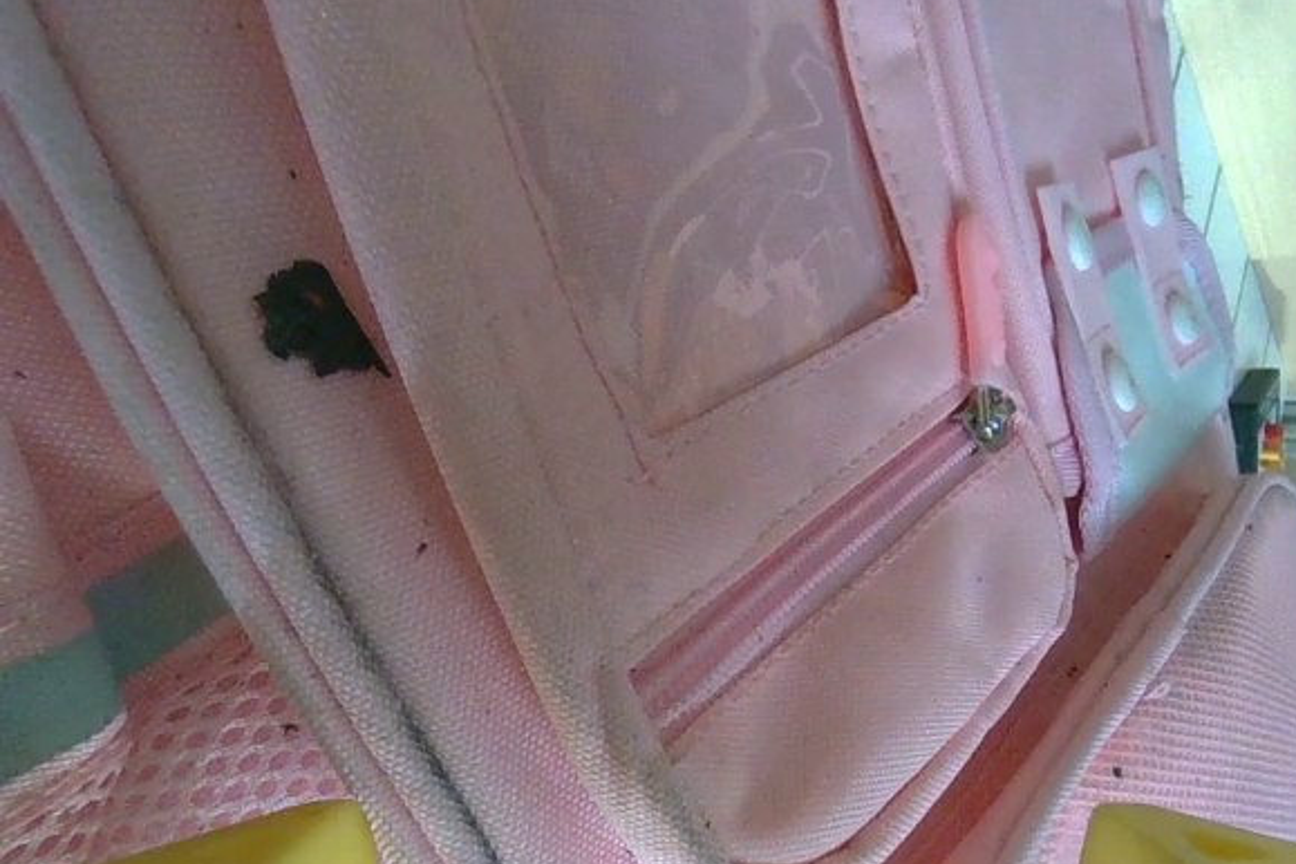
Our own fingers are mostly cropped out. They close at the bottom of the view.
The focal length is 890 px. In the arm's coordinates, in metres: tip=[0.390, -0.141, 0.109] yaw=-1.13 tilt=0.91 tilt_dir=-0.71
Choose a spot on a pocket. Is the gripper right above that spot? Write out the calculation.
Pocket: at (1225, 708)
Spot straight below the gripper: (687, 830)
Gap right in the image ≈ 0.122 m
Gap up in the image ≈ -0.012 m, ignoring height (the point only appears above the landing spot because of the viewpoint)
Image right, in the arm's axes = (cos(yaw), sin(yaw)) = (cos(-1.13), sin(-1.13)) = (0.427, -0.904)
Image up, in the arm's axes = (-sin(yaw), cos(yaw)) = (0.904, 0.427)
Move = gap right × image right + gap up × image up = 0.122 × (0.427, -0.904) + (-0.012) × (0.904, 0.427) = (0.041, -0.115) m
Target = tip + move = (0.390, -0.141) + (0.041, -0.115) = (0.431, -0.256) m
Length of the move = √(0.041² + (-0.115)²) = 0.122 m
Lined up (within 0.02 m)? 0.122 ≥ 0.02, so no
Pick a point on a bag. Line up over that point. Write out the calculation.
Bag: at (793, 316)
Spot straight below the gripper: (687, 830)
Gap right in the image ≈ 0.040 m
Gap up in the image ≈ 0.059 m
Image right, in the arm's axes = (cos(yaw), sin(yaw)) = (cos(-1.13), sin(-1.13)) = (0.427, -0.904)
Image up, in the arm's axes = (-sin(yaw), cos(yaw)) = (0.904, 0.427)
Move = gap right × image right + gap up × image up = 0.040 × (0.427, -0.904) + 0.059 × (0.904, 0.427) = (0.070, -0.011) m
Target = tip + move = (0.390, -0.141) + (0.070, -0.011) = (0.460, -0.152) m
Length of the move = √(0.070² + (-0.011)²) = 0.071 m
Lined up already (within 0.02 m)? 0.071 ≥ 0.02, so no
